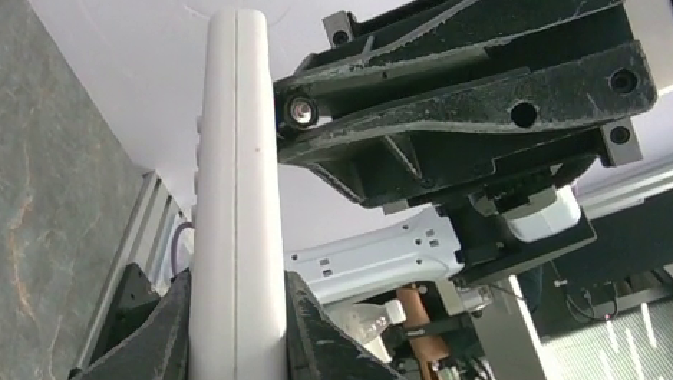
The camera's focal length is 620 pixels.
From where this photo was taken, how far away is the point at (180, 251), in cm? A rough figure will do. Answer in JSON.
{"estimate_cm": 81}
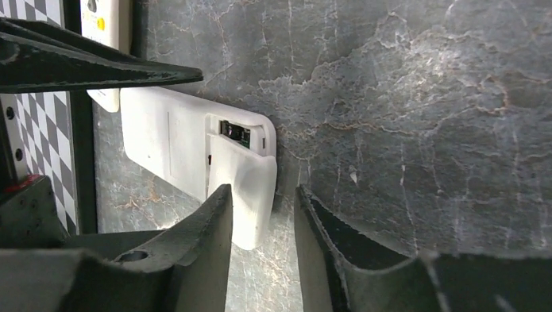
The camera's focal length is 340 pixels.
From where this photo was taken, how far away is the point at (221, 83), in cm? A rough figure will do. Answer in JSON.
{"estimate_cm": 18}
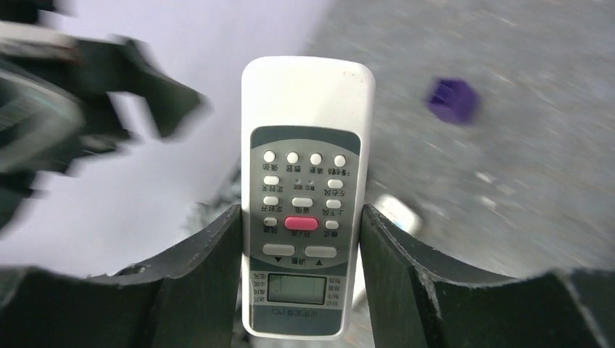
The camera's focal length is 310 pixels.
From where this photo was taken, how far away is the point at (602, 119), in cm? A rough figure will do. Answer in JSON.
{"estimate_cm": 24}
